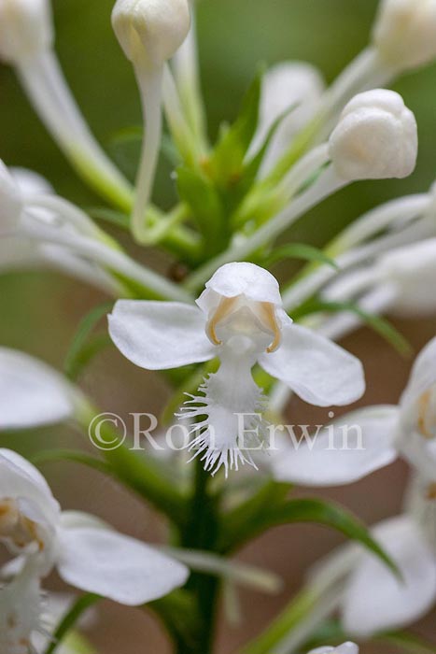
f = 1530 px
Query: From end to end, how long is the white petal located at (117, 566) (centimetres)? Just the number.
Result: 1.0
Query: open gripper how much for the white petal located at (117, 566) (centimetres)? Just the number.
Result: 0.5
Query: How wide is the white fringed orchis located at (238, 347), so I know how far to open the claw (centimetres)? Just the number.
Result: 1.9
